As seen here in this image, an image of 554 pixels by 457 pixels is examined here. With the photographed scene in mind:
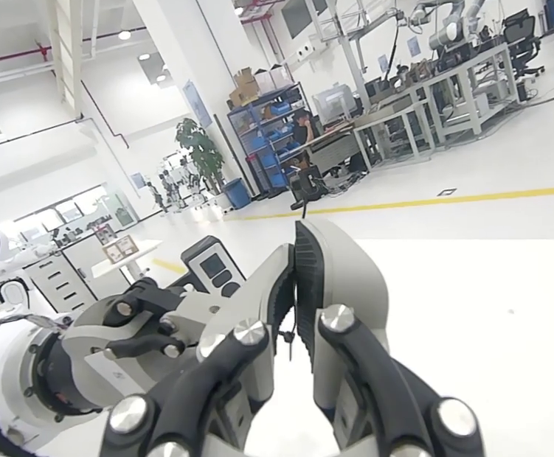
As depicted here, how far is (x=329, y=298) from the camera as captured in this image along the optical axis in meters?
0.097

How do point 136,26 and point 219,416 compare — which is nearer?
point 219,416

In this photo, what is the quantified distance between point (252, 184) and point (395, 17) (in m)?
2.904

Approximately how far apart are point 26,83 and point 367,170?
7010mm

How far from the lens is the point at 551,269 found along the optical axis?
1.389 ft

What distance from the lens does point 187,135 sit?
5551 millimetres

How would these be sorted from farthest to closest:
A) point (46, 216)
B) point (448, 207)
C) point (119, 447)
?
1. point (46, 216)
2. point (448, 207)
3. point (119, 447)

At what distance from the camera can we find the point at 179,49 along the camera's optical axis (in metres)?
4.403

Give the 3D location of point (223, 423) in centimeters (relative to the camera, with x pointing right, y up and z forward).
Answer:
(-1.2, -4.4, 7.4)

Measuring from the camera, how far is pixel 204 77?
4.533 meters

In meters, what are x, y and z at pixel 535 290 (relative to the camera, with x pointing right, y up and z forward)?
(0.334, -0.081, 0.401)

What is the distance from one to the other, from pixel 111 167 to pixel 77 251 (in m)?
4.286

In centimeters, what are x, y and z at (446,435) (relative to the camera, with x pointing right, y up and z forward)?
(3.3, -4.1, 6.1)

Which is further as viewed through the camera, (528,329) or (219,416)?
(528,329)

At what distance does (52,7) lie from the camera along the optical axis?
18.952ft

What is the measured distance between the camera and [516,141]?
286.3cm

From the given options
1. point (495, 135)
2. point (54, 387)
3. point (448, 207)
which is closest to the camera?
point (54, 387)

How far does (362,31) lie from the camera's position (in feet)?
13.517

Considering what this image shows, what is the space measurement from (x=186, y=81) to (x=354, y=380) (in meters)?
5.176

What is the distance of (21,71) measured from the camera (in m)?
6.795

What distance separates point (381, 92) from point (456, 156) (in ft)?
4.679

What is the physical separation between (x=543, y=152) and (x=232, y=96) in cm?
361.0
